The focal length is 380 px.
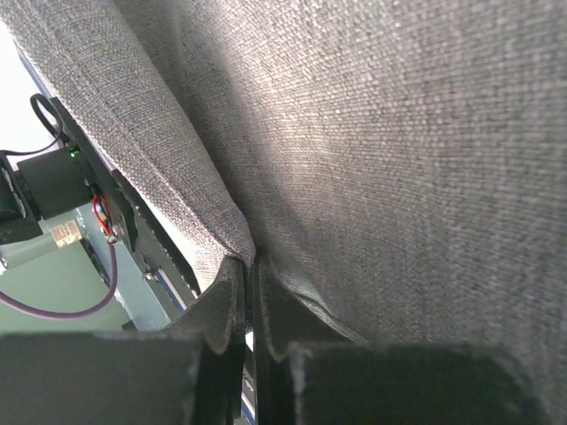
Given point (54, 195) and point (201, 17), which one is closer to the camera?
point (201, 17)

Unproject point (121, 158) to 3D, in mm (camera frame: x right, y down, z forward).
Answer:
(-56, -19, 128)

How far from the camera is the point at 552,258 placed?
0.069 meters

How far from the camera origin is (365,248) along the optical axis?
103 millimetres

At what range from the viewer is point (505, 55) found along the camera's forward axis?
0.203 ft

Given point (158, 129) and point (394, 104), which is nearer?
point (394, 104)

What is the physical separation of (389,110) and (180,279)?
248mm

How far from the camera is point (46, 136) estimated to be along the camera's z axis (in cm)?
66.8

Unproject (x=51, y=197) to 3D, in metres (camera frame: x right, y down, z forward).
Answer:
(-0.226, -0.015, 0.354)

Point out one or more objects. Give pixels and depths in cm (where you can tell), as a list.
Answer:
- purple cable [45,312]
- napkin [424,133]: 7.7 cm

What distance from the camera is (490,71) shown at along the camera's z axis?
6.4cm

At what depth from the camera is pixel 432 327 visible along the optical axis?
9.5 centimetres

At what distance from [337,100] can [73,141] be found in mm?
382

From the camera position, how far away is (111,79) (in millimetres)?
121

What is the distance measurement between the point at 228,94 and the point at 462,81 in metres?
0.076

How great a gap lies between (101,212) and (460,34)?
0.402 metres

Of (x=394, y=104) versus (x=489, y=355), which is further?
(x=394, y=104)

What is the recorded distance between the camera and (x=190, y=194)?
13.1 centimetres
